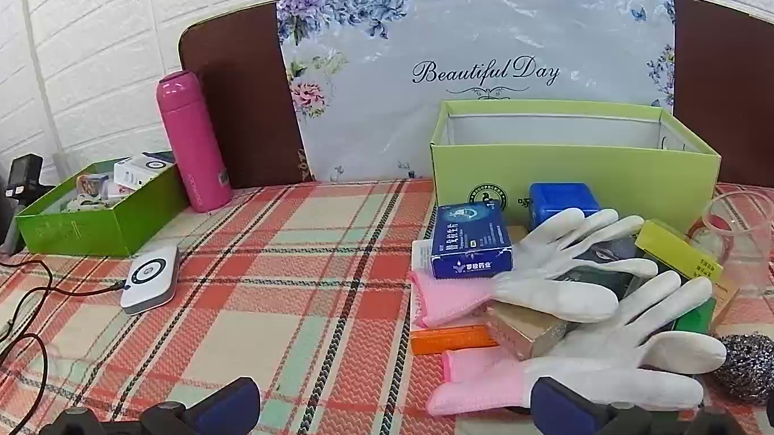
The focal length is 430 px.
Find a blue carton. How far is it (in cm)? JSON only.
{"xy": [471, 244], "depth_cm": 29.8}
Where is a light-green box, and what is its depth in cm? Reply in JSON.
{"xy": [643, 164], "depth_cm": 32.3}
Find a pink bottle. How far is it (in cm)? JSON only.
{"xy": [179, 95], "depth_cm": 45.6}
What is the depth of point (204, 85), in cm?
51.7
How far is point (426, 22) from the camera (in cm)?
42.6
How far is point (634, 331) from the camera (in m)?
0.205
